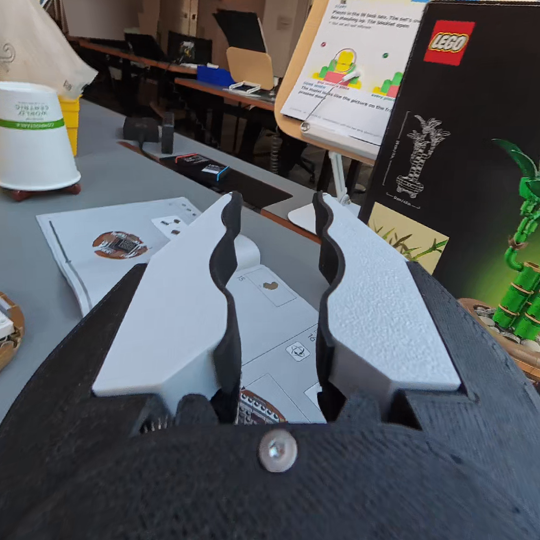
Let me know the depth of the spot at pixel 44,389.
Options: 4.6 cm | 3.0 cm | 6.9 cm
6.9 cm
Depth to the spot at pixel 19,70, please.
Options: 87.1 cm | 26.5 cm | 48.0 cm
48.0 cm
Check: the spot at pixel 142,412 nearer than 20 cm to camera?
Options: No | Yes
Yes
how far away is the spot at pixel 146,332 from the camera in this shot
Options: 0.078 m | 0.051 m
0.078 m
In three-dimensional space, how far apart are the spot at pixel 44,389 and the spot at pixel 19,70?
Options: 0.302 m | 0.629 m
0.629 m
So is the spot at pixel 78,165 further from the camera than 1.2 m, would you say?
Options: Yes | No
No
